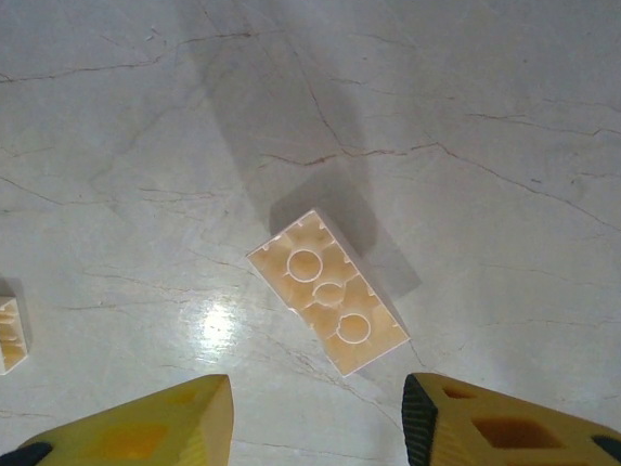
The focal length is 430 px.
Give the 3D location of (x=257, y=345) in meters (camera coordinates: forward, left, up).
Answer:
(0.195, 0.024, -0.052)

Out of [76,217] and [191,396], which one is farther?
[76,217]

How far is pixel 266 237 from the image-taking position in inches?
7.10

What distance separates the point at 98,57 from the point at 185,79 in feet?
0.114

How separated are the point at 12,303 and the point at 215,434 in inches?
6.47

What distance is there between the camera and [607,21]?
0.495 feet

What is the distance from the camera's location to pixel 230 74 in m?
0.162

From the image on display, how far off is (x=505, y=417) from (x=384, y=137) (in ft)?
0.387

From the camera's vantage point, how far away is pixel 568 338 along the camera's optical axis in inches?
7.35

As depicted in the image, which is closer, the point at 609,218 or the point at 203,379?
the point at 203,379

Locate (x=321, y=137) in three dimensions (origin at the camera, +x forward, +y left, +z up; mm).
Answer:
(167, -4, 38)

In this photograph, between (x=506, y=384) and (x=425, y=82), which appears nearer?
(x=425, y=82)

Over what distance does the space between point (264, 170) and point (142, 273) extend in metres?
0.072

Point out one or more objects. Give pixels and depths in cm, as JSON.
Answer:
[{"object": "cream rectangular plastic brick", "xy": [328, 293], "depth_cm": 16.3}]

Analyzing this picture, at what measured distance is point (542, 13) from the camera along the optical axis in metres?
0.151

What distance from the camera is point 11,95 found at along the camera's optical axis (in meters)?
0.169

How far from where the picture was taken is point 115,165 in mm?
175

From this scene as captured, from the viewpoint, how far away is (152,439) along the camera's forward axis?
0.070 meters
